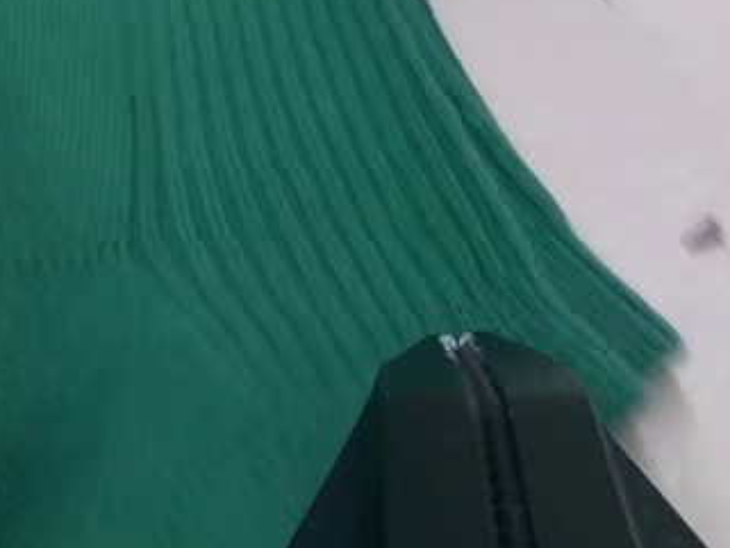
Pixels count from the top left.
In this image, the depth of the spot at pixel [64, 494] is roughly 9.0 centimetres.
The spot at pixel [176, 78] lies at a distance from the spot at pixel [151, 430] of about 4.9 centimetres.
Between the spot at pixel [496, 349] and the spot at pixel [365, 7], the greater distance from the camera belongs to the spot at pixel [365, 7].
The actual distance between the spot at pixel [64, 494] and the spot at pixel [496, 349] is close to 4.6 centimetres.
